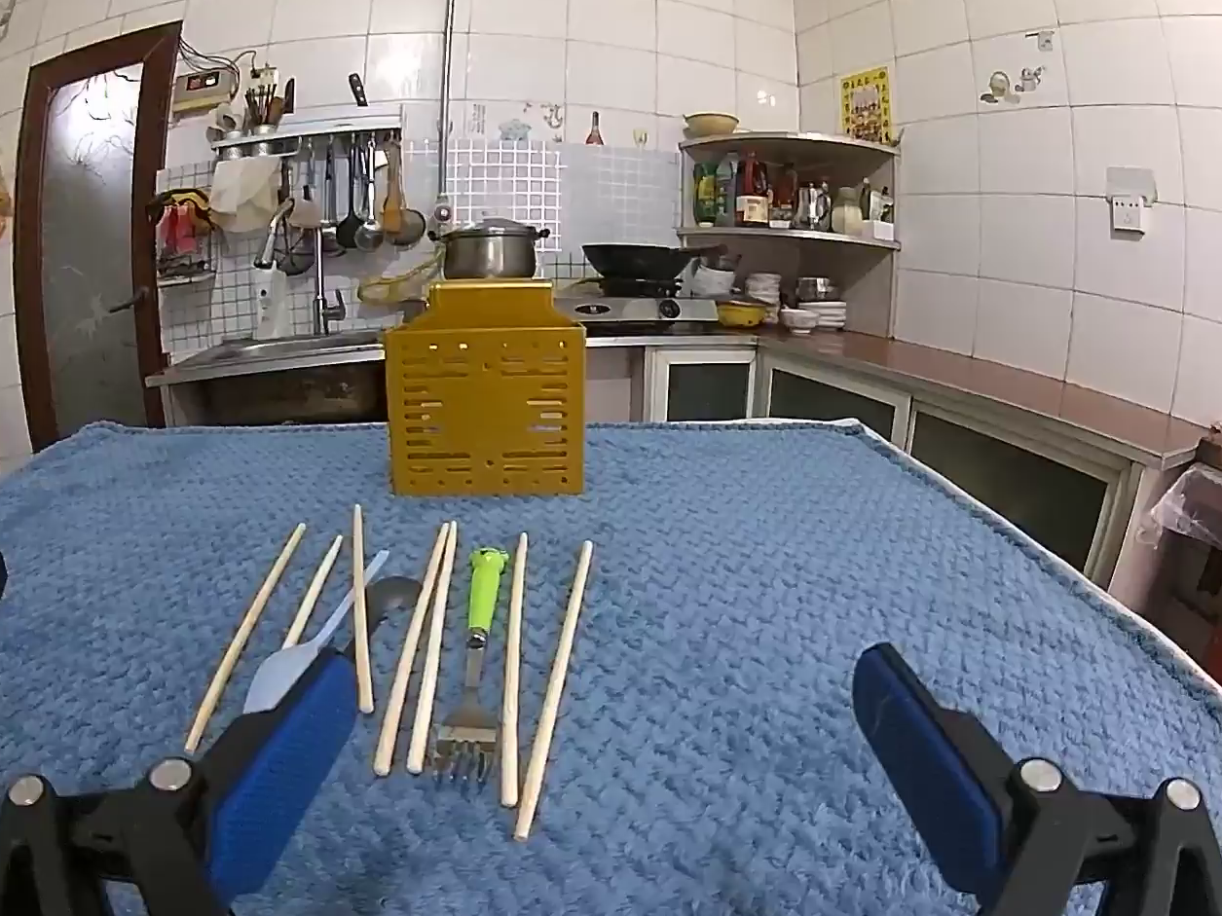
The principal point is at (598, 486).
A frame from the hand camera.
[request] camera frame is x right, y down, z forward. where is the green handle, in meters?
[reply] [-0.064, 0.053, 0.339]
